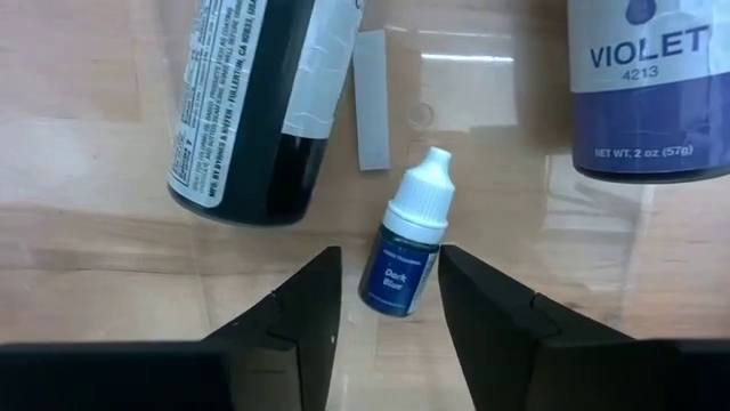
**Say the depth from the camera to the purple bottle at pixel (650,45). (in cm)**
8 cm

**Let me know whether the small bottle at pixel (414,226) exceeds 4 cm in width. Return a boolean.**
False

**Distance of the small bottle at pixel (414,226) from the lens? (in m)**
0.10 m

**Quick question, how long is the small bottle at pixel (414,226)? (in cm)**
5 cm

